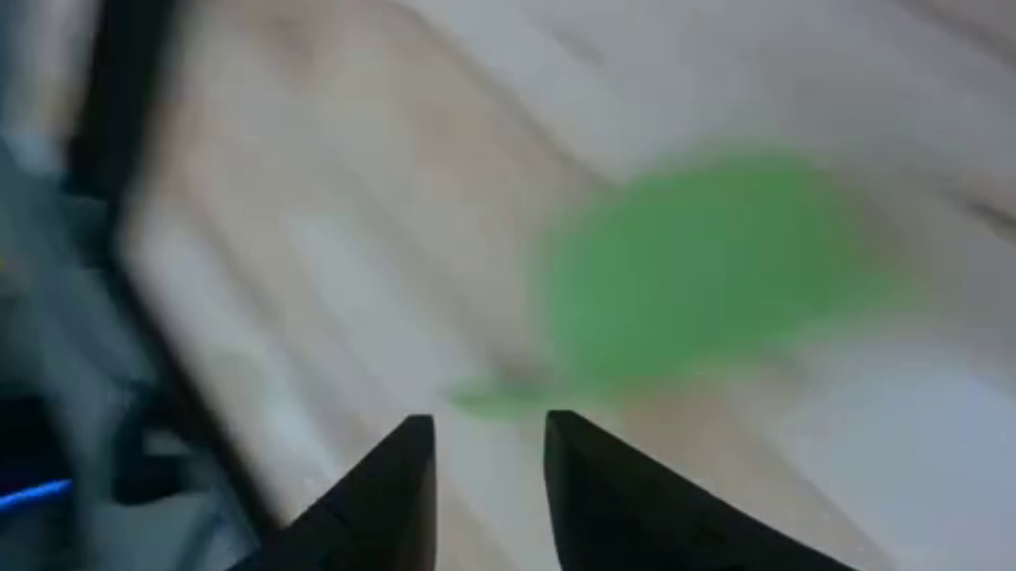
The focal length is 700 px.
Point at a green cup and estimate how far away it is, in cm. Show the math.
Position in the image: (707, 275)
Edges: (631, 181), (687, 379)
Size in the image = sqrt((687 - 631)^2 + (379 - 181)^2) = 206 px
Actual size: about 5.9 cm
Depth = focal length * actual size / size in the image = 700 * 5.9 / 206 = 20.0 cm
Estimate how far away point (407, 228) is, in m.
0.267
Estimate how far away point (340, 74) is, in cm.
28.1
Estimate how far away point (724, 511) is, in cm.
7.1
